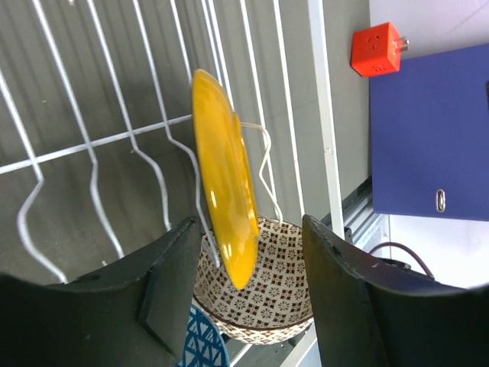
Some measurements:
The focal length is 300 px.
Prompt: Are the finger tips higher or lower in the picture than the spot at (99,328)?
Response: higher

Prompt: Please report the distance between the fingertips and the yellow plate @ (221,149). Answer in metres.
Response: 0.040 metres

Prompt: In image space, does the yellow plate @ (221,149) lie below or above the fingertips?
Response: above

